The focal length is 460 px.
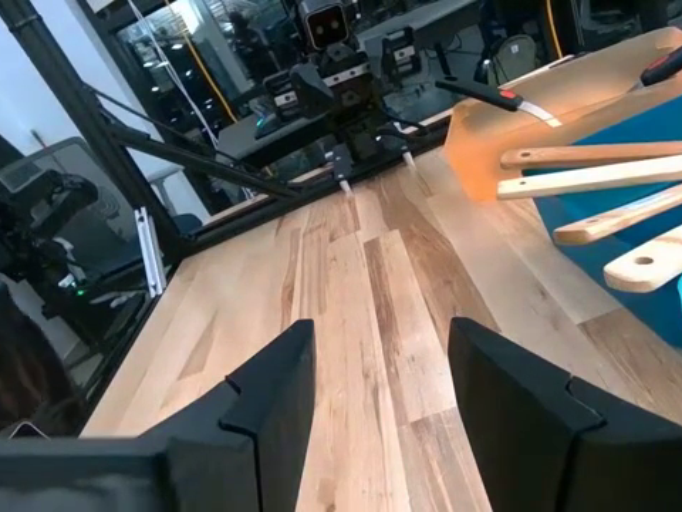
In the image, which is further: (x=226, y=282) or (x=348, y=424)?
(x=226, y=282)

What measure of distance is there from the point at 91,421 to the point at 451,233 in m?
0.415

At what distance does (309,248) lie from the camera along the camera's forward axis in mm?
611

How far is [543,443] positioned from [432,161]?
0.654m

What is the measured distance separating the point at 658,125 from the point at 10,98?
397.5 cm

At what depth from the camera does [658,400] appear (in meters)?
0.233

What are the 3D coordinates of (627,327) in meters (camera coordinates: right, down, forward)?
(0.178, 0.045, 0.281)

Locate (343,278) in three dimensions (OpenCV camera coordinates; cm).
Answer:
(0.3, 2.4, 50.0)

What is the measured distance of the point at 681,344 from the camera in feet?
0.827

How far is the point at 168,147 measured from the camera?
2.374 ft

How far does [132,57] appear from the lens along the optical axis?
3533mm

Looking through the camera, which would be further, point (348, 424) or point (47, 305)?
point (47, 305)

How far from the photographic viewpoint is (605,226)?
23.4 centimetres

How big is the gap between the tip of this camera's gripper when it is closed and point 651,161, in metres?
0.266

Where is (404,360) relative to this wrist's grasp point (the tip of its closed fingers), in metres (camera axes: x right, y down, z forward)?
(0.035, 0.060, 0.238)

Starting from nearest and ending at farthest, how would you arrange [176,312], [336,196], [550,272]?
[550,272] → [176,312] → [336,196]

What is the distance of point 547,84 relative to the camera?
1.803 feet

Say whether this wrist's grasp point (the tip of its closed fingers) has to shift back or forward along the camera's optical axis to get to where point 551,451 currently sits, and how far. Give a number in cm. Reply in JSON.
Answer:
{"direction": "back", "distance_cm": 4.6}

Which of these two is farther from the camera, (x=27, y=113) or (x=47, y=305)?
(x=27, y=113)

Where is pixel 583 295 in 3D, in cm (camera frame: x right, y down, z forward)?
(17.1, 2.8, 32.1)

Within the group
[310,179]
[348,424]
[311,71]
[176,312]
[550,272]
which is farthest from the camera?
[310,179]

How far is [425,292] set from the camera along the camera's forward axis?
0.410 meters

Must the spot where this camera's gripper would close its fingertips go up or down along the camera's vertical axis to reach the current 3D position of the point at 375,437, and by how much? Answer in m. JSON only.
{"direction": "down", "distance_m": 0.098}

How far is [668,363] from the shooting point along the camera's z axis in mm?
249

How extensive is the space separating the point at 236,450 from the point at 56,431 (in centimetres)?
52.3

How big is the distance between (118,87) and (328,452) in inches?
155.72

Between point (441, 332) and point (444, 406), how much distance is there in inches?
2.87
